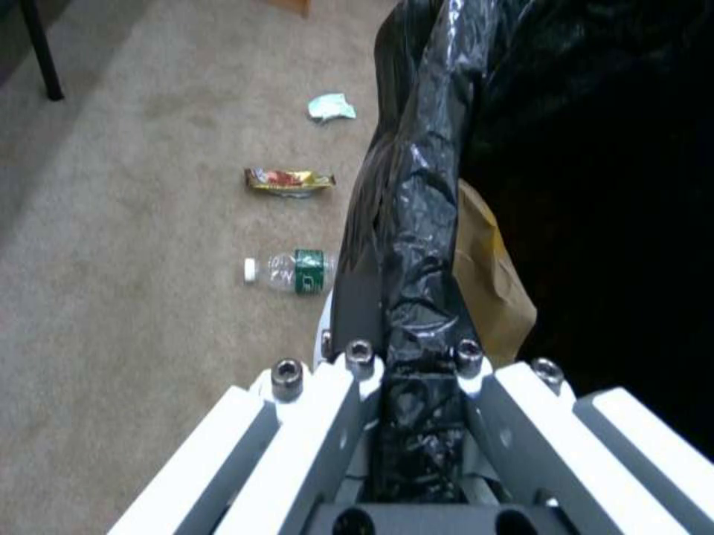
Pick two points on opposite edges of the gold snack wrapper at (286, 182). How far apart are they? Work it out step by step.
Physical span ≈ 19.1 cm
Edges: (245, 180), (333, 185)
Span in the image = √((333 - 245)² + (185 - 180)²) = 88 px
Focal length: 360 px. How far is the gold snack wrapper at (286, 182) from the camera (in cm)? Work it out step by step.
Depth = focal length · physical span / span in the image = 360 · 19.1 / 88 = 78.1 cm
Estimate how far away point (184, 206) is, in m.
0.714
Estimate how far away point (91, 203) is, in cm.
65.6
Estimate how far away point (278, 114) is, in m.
0.944
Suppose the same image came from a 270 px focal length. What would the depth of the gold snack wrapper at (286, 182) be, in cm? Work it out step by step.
Depth = focal length · physical span / span in the image = 270 · 19.1 / 88 = 58.6 cm
